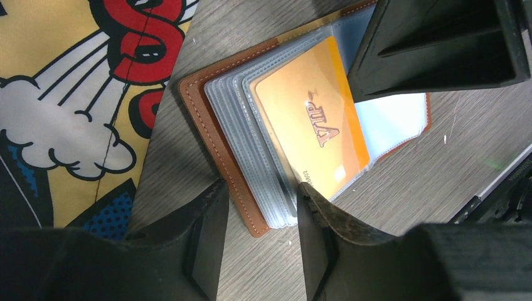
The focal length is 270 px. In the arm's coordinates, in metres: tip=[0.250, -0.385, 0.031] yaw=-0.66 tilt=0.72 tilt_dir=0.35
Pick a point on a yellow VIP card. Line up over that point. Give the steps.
Yellow VIP card: pixel (303, 98)
Where the gripper would land: (261, 184)
Error right in the image ~ 0.021 m
Error up in the image ~ 0.047 m
Image right, in the arm's axes = (cos(yaw), sin(yaw)) = (cos(-0.66), sin(-0.66)) = (0.790, -0.613)
Image up, in the arm's axes = (-sin(yaw), cos(yaw)) = (0.613, 0.790)
Move = error right * image right + error up * image up = 0.021 * (0.790, -0.613) + 0.047 * (0.613, 0.790) = (0.045, 0.024) m
New position = tip + move = (0.250, -0.385) + (0.045, 0.024) = (0.295, -0.361) m
Length of the move = sqrt(0.045**2 + 0.024**2) = 0.051 m
Lined up to begin with (within 0.02 m)? 0.051 >= 0.02, so no
